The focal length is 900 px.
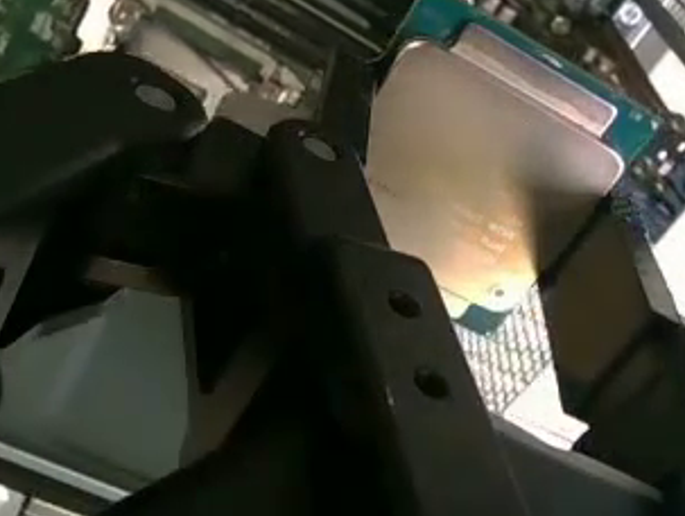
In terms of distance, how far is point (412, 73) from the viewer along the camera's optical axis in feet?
0.44

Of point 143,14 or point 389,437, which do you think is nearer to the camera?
point 389,437

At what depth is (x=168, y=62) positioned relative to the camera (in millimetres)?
408

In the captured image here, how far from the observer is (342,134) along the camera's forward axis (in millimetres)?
122

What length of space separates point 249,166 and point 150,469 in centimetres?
27.7

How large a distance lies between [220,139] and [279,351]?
3.4 centimetres

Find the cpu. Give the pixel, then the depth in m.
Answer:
(484, 186), 0.142 m

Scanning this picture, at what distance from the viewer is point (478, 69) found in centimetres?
13.4

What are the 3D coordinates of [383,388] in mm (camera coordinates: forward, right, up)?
(76, 4, -11)

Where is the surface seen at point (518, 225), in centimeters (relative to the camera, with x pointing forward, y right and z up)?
(14.6, 2.9, 0.5)

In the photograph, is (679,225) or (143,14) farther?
(143,14)

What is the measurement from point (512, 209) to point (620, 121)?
0.02 m

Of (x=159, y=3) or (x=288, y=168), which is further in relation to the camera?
(x=159, y=3)

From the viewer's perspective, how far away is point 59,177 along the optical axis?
90 millimetres

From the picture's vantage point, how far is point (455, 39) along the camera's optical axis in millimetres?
133

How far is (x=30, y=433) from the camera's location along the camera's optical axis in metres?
0.35

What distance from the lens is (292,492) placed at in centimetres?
7.6
